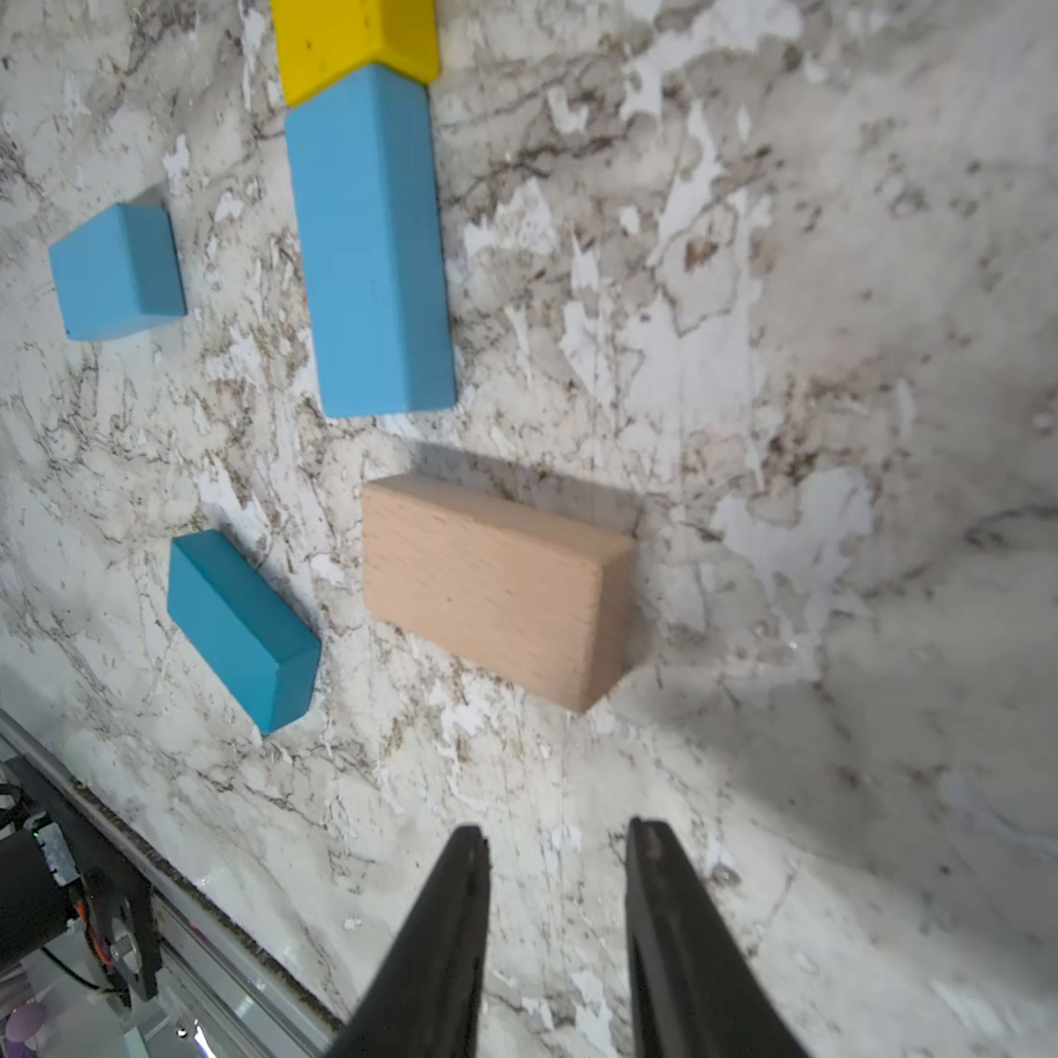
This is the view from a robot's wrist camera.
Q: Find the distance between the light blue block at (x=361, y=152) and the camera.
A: 4.4 in.
